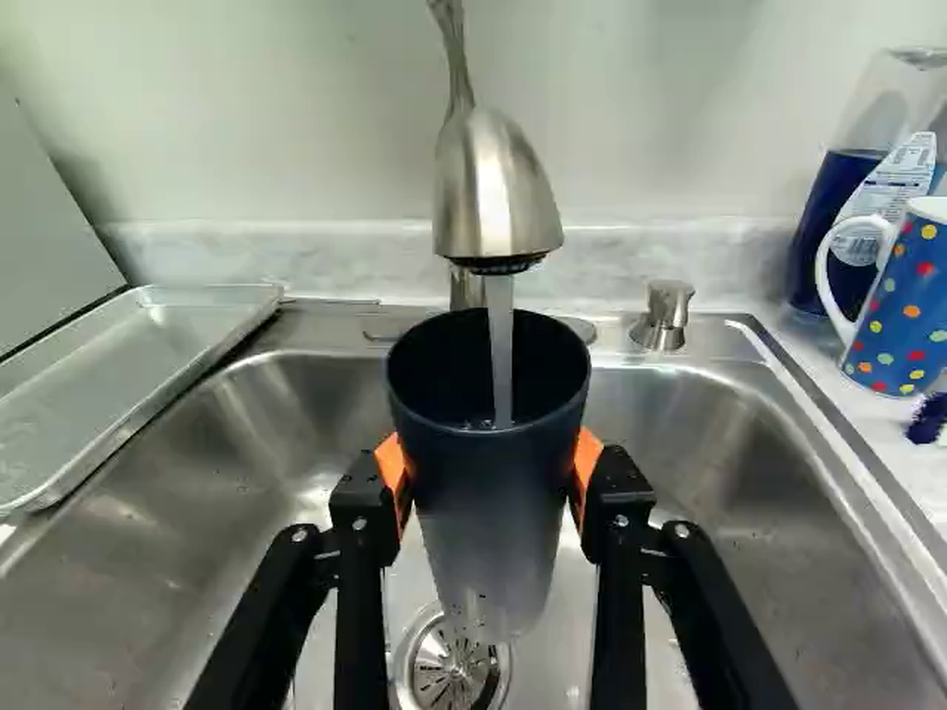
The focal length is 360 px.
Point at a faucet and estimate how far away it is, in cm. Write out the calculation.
Pixel: (659, 329)
Opposite edges: (654, 349), (668, 279)
Size in pixels = √((668 - 654)² + (349 - 279)²) = 71 px
Physical size ≈ 7.1 cm
Distance = focal length × physical size / size in pixels = 360 × 7.1 / 71 = 36.0 cm
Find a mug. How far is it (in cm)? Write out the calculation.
Pixel: (895, 343)
Opposite edges: (881, 216), (881, 392)
Size in pixels = 392 - 216 = 176 px
Physical size ≈ 14.8 cm
Distance = focal length × physical size / size in pixels = 360 × 14.8 / 176 = 30.3 cm
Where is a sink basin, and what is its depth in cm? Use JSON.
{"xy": [123, 583], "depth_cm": 27.2}
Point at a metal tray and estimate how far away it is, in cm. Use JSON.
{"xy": [86, 385], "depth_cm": 36.0}
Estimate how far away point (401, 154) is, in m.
0.40
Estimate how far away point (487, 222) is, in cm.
12.8
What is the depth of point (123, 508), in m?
0.28
